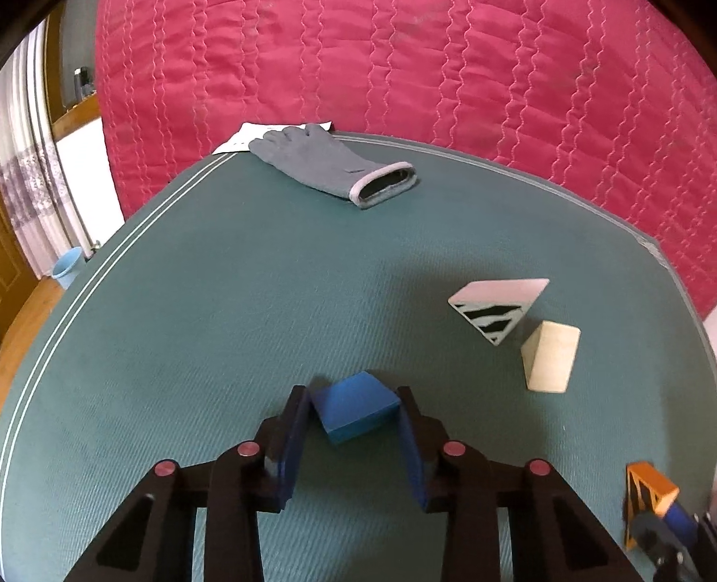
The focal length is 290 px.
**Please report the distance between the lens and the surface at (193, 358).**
0.13 meters

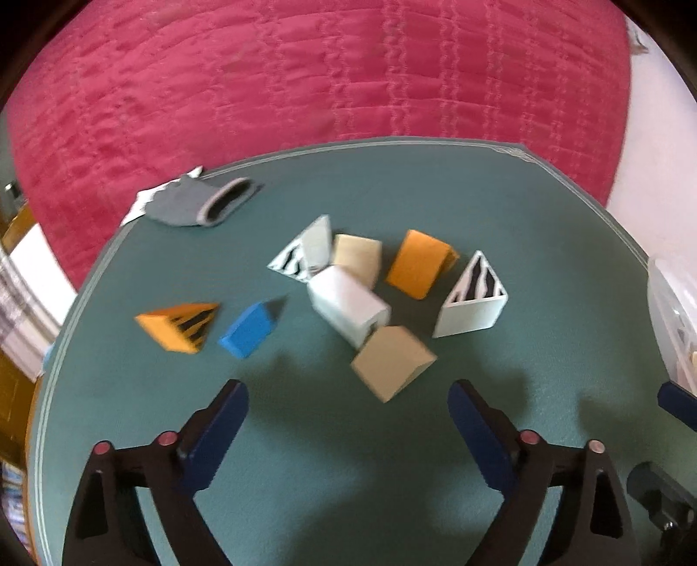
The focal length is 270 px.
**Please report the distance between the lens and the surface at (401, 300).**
0.17 meters

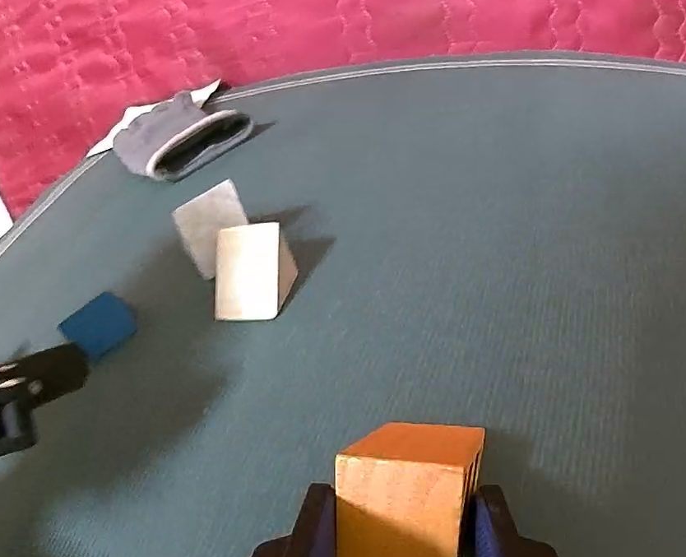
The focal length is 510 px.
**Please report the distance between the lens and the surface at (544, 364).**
0.15 meters

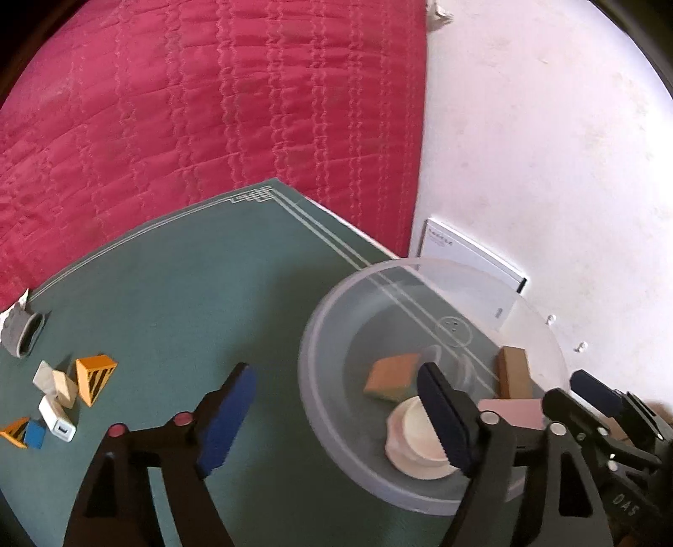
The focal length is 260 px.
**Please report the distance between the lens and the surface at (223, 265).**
0.30 meters

